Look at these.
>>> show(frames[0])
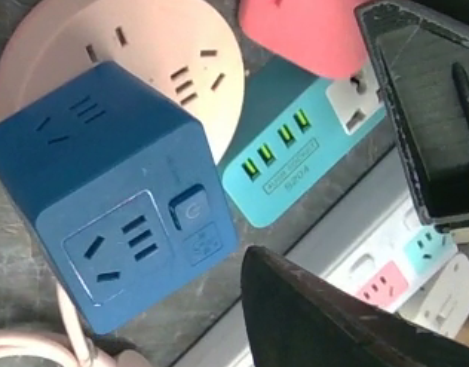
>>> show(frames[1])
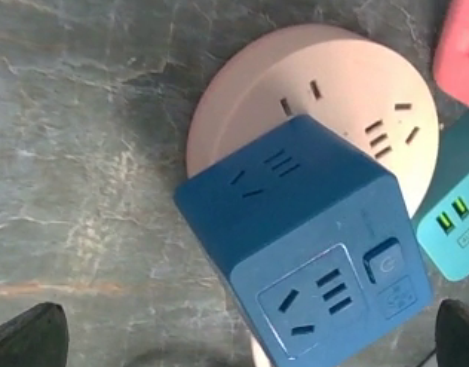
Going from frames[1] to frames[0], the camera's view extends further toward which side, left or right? right
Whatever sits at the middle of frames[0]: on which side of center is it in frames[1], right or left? right
